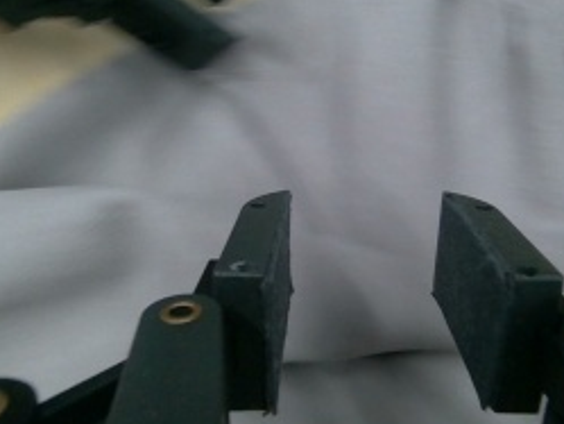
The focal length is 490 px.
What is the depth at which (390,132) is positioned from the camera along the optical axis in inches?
7.32

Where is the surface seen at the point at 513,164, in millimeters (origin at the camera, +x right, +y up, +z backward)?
(88, 18, -180)

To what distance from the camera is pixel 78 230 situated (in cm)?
17.1

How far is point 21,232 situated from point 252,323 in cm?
12.8

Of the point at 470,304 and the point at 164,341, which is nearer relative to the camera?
the point at 164,341

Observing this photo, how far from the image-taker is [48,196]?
0.580 feet

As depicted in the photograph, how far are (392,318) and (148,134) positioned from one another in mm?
110

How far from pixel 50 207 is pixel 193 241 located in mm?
51

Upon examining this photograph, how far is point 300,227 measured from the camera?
17.0 centimetres

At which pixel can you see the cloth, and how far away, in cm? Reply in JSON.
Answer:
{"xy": [472, 69], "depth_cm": 19.9}

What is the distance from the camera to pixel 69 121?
0.190m

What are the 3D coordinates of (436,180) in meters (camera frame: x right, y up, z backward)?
(0.057, 0.012, -0.177)

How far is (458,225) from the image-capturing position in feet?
0.299

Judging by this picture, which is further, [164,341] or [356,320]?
[356,320]

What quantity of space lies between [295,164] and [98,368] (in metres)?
0.092

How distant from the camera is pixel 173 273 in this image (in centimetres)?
16.5

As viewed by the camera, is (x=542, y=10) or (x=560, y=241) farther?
(x=542, y=10)

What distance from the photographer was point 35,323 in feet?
0.520
